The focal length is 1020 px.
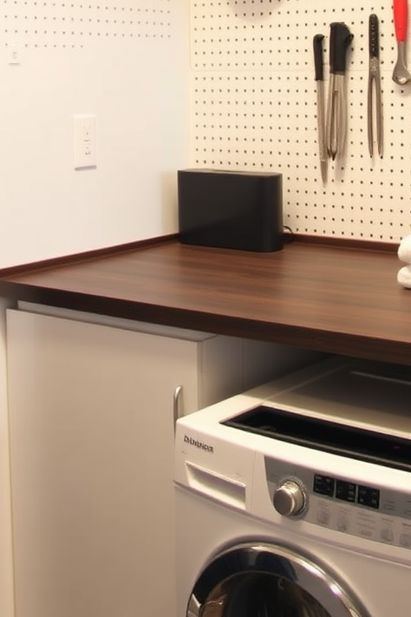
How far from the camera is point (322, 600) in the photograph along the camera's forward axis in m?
1.61

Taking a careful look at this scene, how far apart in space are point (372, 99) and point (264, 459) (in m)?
1.04

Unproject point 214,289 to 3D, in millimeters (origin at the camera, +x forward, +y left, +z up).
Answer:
(2050, -18, 39)

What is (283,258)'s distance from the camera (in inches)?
93.7

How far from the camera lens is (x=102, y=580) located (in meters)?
2.16

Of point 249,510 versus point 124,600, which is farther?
point 124,600

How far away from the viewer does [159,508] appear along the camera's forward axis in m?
2.02

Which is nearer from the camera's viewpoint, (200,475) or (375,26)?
(200,475)

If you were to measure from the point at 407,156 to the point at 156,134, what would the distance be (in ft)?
2.14

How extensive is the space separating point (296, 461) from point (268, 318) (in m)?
0.28

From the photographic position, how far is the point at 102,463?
2.10 meters

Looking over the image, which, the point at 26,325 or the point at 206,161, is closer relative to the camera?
the point at 26,325

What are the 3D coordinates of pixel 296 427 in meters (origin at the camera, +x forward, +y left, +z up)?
(1.85, -0.16, -0.21)

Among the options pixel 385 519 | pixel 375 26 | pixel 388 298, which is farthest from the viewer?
pixel 375 26

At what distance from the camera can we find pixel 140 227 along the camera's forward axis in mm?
2568

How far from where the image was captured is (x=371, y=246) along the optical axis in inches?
95.9

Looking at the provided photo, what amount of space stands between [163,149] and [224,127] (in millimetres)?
170

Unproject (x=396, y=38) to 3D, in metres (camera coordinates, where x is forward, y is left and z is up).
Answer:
(2.27, -0.44, 0.61)

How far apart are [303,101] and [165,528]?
1.09 metres

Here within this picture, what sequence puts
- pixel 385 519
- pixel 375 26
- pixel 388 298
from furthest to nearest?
pixel 375 26, pixel 388 298, pixel 385 519

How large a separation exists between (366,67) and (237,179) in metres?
0.40

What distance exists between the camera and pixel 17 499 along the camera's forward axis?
230 centimetres

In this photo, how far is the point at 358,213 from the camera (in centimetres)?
245
